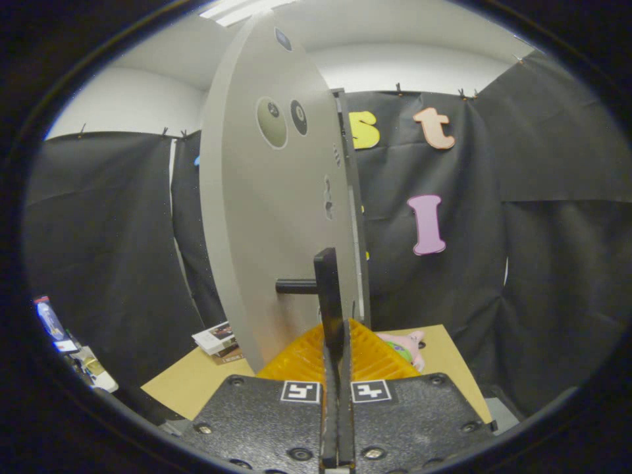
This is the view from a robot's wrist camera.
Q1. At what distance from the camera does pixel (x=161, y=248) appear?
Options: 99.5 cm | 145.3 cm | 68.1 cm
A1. 99.5 cm

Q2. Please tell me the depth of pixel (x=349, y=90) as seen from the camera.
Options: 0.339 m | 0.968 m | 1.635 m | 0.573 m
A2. 0.968 m

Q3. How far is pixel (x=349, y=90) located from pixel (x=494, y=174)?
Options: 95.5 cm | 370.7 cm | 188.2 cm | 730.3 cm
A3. 95.5 cm

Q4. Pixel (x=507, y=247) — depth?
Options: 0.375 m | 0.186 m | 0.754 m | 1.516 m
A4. 0.754 m

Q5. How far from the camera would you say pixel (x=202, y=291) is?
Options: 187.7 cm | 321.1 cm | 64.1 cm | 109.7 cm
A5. 109.7 cm

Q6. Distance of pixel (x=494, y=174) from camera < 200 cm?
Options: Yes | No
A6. Yes

